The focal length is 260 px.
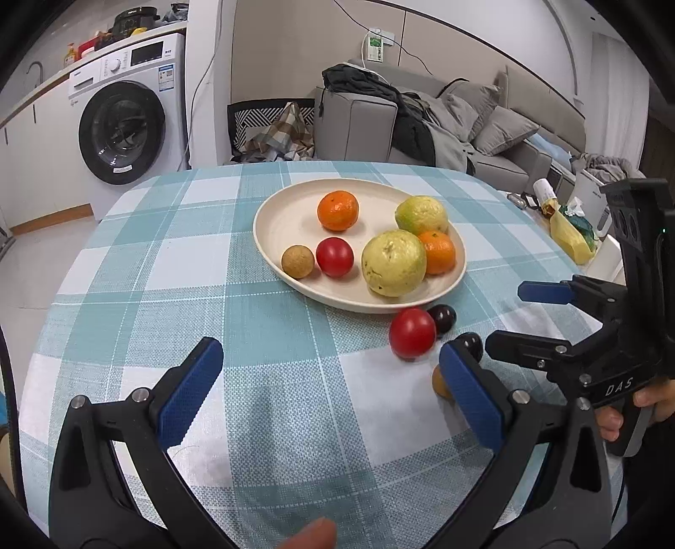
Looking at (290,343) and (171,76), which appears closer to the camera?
(290,343)

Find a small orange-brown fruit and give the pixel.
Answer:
(439,382)

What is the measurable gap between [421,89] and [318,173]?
4.904 feet

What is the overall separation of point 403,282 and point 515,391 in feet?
0.380

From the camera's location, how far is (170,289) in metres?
0.186

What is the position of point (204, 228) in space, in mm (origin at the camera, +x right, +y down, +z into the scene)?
(-133, -38, 251)

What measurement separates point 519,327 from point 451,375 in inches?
6.01

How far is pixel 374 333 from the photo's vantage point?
0.177 meters

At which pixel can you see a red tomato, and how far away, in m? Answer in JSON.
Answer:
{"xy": [335, 256], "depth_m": 0.193}

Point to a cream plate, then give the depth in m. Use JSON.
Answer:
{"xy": [287, 216], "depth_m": 0.263}

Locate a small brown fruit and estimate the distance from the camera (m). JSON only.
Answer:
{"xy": [298, 262], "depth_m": 0.189}

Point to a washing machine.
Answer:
(122,127)

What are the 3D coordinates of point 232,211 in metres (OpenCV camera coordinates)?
(-0.111, -0.060, 0.279)

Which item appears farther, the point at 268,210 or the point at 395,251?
the point at 268,210

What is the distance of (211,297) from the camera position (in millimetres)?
185

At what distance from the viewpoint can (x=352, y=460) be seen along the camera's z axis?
0.110 metres

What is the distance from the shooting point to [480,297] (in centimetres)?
21.2

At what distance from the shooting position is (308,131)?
143.7cm

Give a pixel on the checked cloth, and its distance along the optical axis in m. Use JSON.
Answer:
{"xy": [211, 296], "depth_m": 0.186}

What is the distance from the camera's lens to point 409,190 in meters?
0.370

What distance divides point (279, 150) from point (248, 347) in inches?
54.60

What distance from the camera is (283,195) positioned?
0.265 metres

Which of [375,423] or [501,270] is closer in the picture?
[375,423]
